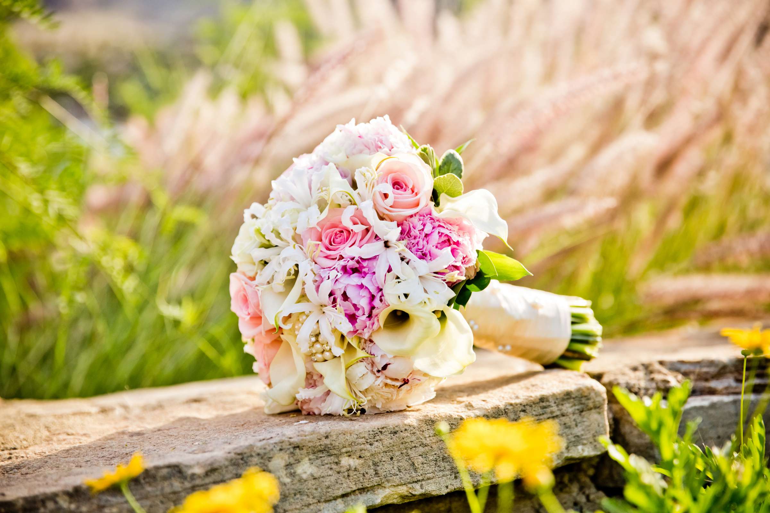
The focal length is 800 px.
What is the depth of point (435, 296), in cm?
56.4
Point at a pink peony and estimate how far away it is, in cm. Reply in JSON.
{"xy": [441, 239], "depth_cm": 57.8}
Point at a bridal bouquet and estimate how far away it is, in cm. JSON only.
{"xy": [383, 279], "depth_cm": 56.8}
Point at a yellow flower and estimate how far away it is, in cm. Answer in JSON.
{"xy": [508, 448], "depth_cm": 43.4}
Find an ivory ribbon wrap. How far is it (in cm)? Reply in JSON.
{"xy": [520, 321], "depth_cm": 68.7}
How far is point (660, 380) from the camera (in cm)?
71.1
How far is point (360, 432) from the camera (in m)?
0.565
